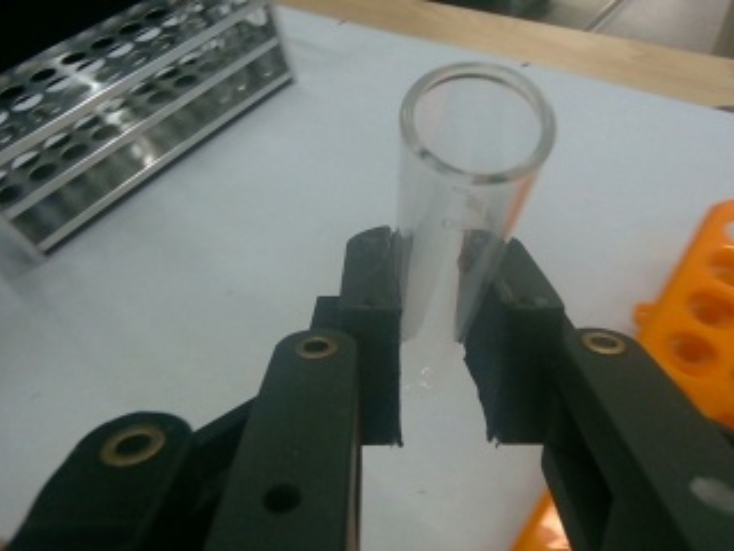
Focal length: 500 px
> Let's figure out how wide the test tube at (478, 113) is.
1.7 cm
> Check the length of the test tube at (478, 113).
4.2 cm
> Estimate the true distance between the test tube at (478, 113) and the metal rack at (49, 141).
34.3 cm
